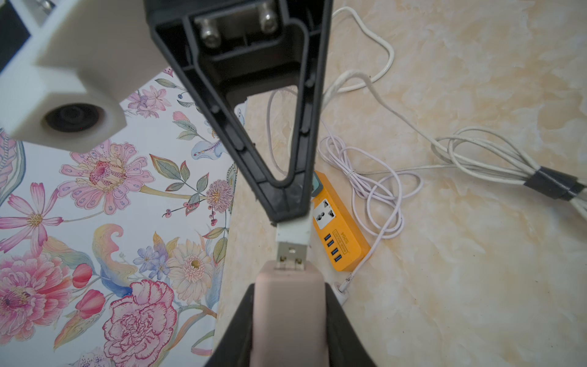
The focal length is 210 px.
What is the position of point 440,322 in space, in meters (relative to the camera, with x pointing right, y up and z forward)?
(0.155, -0.140, 0.214)

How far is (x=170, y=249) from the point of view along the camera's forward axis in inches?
19.37

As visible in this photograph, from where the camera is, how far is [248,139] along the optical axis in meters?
0.076

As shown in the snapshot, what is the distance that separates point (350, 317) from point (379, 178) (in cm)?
18.4

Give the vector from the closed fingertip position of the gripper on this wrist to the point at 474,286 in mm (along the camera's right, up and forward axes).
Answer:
(181, -49, 107)

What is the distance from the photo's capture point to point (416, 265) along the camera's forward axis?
0.787 ft

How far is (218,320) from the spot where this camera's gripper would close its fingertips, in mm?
517

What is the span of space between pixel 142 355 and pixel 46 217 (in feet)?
1.015

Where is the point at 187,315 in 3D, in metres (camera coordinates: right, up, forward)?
(-0.246, -0.303, 0.489)

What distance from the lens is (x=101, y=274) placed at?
0.403 meters

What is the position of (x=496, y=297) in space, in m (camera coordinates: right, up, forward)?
(0.191, -0.103, 0.190)

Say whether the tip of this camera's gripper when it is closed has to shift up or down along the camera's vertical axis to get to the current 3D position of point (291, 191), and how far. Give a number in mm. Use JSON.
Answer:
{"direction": "up", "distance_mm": 46}

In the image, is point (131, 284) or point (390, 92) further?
point (131, 284)

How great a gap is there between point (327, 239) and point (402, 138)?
171 millimetres

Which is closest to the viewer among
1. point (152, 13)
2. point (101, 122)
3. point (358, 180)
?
point (152, 13)

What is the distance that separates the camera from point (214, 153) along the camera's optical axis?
2.040 ft

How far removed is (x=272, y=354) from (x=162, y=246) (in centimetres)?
51.5

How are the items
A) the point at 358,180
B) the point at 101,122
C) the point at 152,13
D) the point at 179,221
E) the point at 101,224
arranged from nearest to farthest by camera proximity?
the point at 152,13 < the point at 101,122 < the point at 358,180 < the point at 101,224 < the point at 179,221

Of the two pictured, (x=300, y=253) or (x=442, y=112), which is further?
(x=442, y=112)

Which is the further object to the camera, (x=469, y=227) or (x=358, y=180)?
(x=358, y=180)

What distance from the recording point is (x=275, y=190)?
78 millimetres

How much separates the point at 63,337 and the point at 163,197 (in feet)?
0.896

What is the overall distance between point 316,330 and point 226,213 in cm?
57.7

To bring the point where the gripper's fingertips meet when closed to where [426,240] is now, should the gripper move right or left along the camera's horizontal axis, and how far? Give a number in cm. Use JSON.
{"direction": "right", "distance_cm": 15.8}

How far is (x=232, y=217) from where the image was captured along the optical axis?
22.67 inches

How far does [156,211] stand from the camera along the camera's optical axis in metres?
0.489

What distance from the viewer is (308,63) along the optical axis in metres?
0.074
